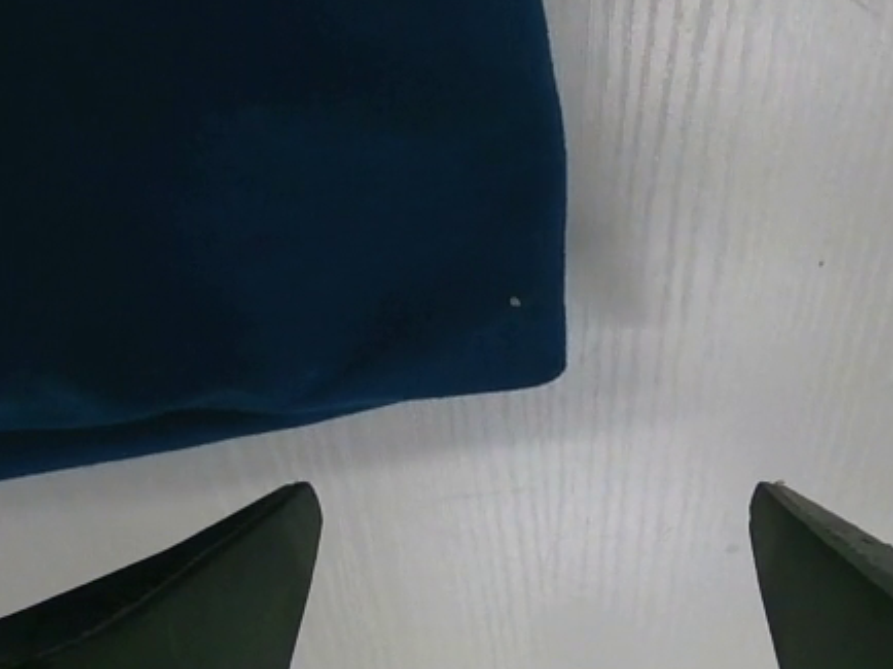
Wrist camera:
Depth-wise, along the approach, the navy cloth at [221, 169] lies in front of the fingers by 2.8 centimetres.
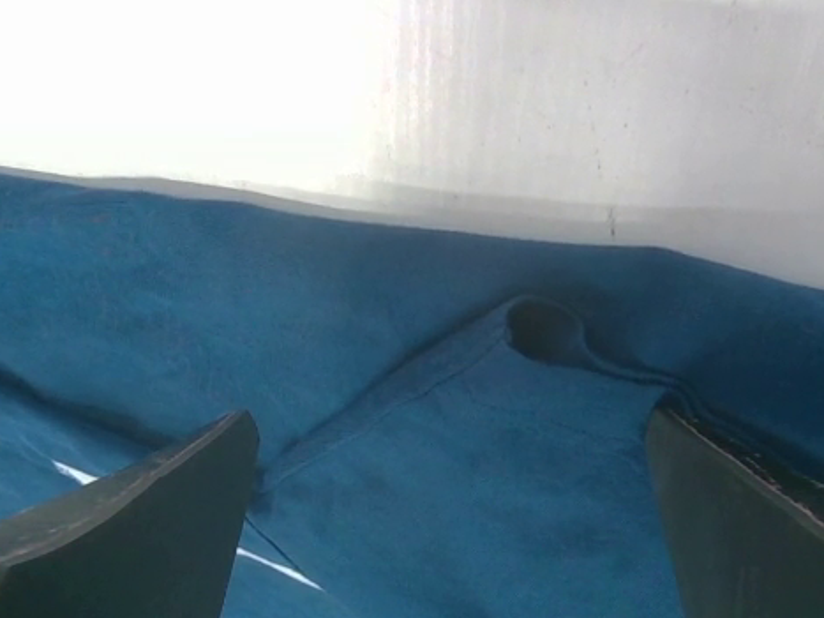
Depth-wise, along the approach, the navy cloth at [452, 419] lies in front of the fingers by 1.5 centimetres.
